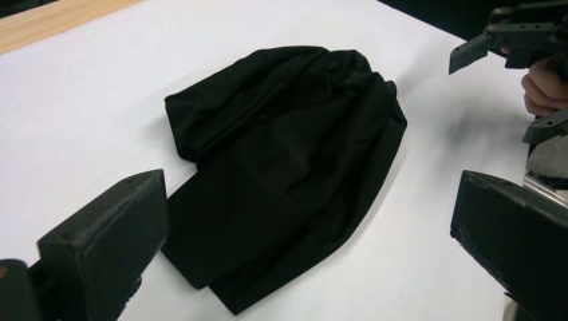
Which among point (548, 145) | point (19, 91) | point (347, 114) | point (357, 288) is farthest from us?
point (548, 145)

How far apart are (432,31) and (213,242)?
45.4 cm

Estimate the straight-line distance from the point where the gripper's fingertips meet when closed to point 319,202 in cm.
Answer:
10.3

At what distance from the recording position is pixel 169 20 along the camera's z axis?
1.222ft

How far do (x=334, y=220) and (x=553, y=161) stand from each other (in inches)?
11.30

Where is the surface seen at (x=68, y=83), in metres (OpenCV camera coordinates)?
(-0.215, -0.077, 0.288)

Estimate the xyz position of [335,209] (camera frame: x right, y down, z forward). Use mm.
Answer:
(42, 40, 237)

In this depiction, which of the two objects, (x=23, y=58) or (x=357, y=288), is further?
(x=23, y=58)

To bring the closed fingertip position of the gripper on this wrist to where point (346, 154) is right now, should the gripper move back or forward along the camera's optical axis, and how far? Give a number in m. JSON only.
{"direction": "forward", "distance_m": 0.110}

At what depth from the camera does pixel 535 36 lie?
0.255 m

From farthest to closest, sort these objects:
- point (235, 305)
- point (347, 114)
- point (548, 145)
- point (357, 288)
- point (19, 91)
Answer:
point (548, 145)
point (19, 91)
point (347, 114)
point (357, 288)
point (235, 305)

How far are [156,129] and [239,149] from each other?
92 millimetres

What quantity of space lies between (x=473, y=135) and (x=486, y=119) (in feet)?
0.131

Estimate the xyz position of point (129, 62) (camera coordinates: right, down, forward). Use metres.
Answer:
(-0.171, -0.109, 0.319)

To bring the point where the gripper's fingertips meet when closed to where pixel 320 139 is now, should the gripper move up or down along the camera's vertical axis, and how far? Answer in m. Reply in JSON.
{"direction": "up", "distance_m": 0.025}

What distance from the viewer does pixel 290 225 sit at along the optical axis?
20.9cm

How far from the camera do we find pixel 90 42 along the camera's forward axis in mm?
326

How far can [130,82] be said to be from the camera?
0.303 metres

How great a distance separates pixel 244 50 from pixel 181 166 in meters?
0.182

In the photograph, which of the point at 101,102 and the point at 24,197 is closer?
the point at 24,197

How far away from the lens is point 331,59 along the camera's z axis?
0.268 meters

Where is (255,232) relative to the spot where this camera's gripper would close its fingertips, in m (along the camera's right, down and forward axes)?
(-0.030, 0.044, 0.095)

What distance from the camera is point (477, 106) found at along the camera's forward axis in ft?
1.188

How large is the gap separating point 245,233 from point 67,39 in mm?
308

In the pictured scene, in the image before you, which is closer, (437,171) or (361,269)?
(361,269)

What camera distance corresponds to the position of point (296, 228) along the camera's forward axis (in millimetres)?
214

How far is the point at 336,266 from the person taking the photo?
22.6cm
